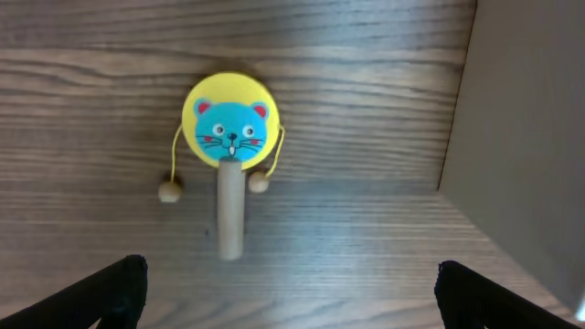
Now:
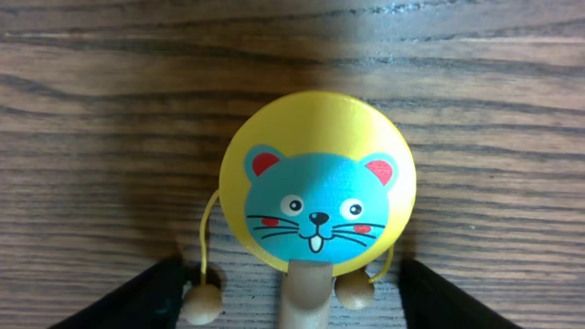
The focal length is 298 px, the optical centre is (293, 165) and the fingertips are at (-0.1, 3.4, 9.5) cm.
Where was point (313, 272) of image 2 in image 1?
[232, 166]
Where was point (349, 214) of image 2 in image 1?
[247, 134]
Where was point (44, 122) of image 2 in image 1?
[91, 89]
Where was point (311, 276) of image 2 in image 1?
[230, 168]
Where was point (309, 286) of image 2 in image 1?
[230, 173]
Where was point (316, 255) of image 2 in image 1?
[233, 157]
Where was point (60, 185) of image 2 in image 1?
[97, 124]
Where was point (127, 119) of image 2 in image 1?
[134, 88]
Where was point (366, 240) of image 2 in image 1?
[257, 148]
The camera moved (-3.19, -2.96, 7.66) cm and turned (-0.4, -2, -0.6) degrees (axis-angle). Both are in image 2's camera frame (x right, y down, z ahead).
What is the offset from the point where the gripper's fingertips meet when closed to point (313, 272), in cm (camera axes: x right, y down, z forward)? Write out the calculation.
Same point in image 1: (232, 166)
Lens distortion: small
Without the rotation = (232, 166) rotated by (0.4, 2, 0.6) degrees = (243, 163)
Shift in y = 163 − 272 = -109 px
Pixels from centre = 163 − 165 = -2 px
Depth = (focal length × move down − pixels from centre × move ahead) / shift = (298 × (-2.96) − (-2) × 7.66) / (-109) = (-882.08 − (-15.32)) / (-109) = -866.76 / (-109) = 8.0 cm
Right of the camera = (x − centre x) × depth / focal length = (313 − 293) × 8.0 / 298 = 0.5 cm
Down from the camera = (y − centre y) × depth / focal length = (272 − 165) × 8.0 / 298 = 2.9 cm
Offset = (right, down, depth) − fingertips = (0.5, 2.9, 8.0) − (-0.1, 3.4, 9.5) = (0.6, -0.5, -1.5) cm
Between the fingers? maybe
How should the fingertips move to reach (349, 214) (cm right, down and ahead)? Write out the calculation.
Same point in image 1: (247, 134)
Lens distortion: small
Without the rotation = (247, 134) rotated by (0.4, 2, 0.6) degrees = (258, 132)
Shift in x = 258 − 349 = -91 px
Pixels from centre = 258 − 293 = -35 px
Depth = (focal length × move right − pixels from centre × move ahead) / shift = (298 × (-3.19) − (-35) × 7.66) / (-91) = (-950.62 − (-268.1)) / (-91) = -682.52 / (-91) = 7.5 cm
Right of the camera = (x − centre x) × depth / focal length = (349 − 293) × 7.5 / 298 = 1.4 cm
Down from the camera = (y − centre y) × depth / focal length = (214 − 165) × 7.5 / 298 = 1.2 cm
Offset = (right, down, depth) − fingertips = (1.4, 1.2, 7.5) − (-0.1, 3.4, 9.5) = (1.5, -2.2, -2.0) cm
Between the fingers? no
